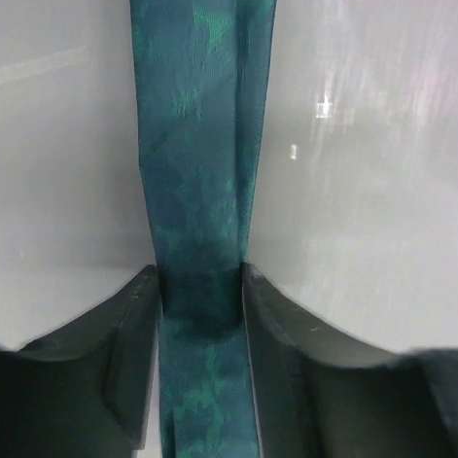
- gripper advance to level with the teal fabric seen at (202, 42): 3.1 cm
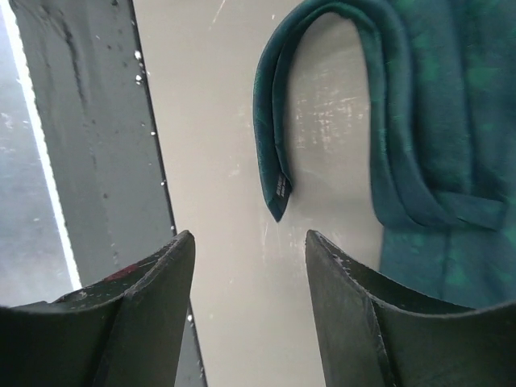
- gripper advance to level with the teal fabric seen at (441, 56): 6.3 cm
